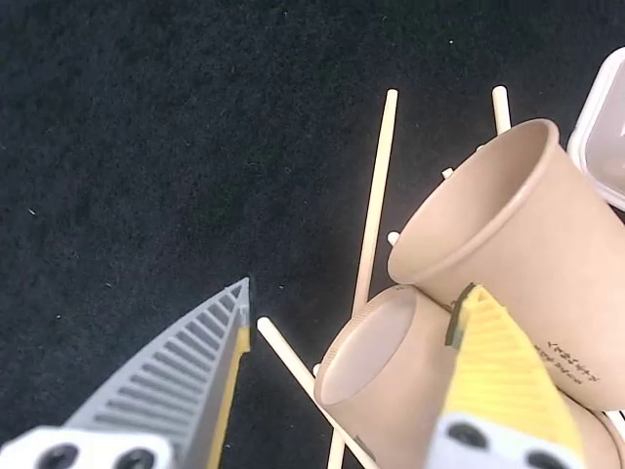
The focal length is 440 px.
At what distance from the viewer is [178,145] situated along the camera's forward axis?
0.609 feet

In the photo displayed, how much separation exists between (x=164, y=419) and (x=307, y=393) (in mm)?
120

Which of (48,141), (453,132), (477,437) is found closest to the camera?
(477,437)

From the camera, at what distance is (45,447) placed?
0.070m

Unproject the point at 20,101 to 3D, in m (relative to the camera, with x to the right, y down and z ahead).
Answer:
(-0.113, -0.051, 0.179)

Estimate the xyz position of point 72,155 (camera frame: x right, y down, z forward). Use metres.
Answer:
(-0.093, -0.029, 0.181)

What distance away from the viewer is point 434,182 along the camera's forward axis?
199 mm

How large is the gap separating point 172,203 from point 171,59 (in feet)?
0.198

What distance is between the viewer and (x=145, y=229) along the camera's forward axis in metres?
0.183

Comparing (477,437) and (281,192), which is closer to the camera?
(477,437)

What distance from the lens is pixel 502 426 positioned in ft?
0.264

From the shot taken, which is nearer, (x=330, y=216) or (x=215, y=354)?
(x=215, y=354)

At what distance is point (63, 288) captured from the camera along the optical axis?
7.07 inches

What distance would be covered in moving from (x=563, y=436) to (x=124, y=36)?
0.645 ft

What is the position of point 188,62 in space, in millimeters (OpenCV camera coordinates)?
(-47, -70, 187)

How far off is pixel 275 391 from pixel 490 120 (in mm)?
153

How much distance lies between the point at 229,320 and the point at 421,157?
0.128 meters

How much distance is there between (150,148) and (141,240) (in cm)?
3.9

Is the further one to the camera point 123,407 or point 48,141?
point 48,141

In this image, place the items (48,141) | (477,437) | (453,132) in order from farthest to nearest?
(453,132), (48,141), (477,437)

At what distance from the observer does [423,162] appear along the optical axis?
199 millimetres

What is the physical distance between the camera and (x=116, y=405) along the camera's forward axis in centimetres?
8.1

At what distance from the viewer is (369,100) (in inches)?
7.72
